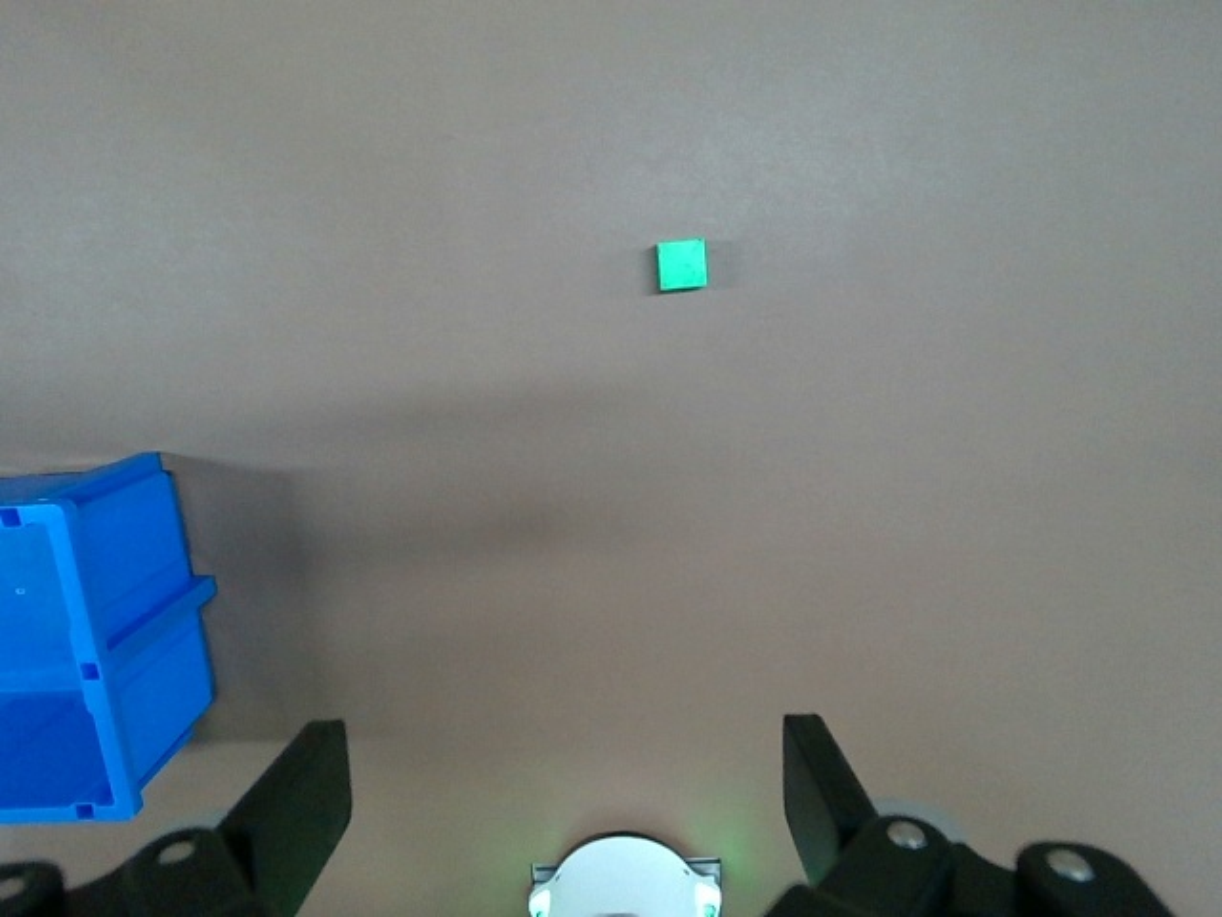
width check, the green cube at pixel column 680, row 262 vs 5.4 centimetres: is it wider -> no
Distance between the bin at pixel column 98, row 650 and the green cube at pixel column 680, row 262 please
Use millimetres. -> approximately 501 millimetres
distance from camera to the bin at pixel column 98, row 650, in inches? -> approximately 20.3 inches
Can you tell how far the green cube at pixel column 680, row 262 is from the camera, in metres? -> approximately 0.550 metres
